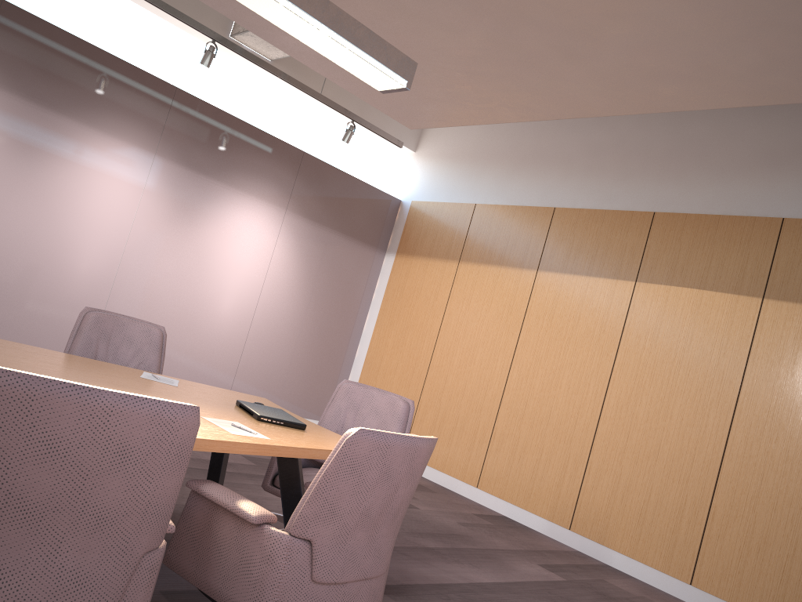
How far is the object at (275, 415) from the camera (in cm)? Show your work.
Opposite edges: (236, 405), (305, 424)
True size ~ 32.0 cm
Size in pixels = sqrt((305 - 236)**2 + (424 - 405)**2) = 72 px
Focal length ~ 690 px
Distance = focal length * true size / size in pixels = 690 * 32.0 / 72 = 306.7 cm
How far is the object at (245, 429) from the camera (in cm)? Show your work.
Opposite edges: (231, 423), (256, 434)
True size ~ 10.1 cm
Size in pixels = sqrt((256 - 231)**2 + (434 - 423)**2) = 27 px
Distance = focal length * true size / size in pixels = 690 * 10.1 / 27 = 258.1 cm
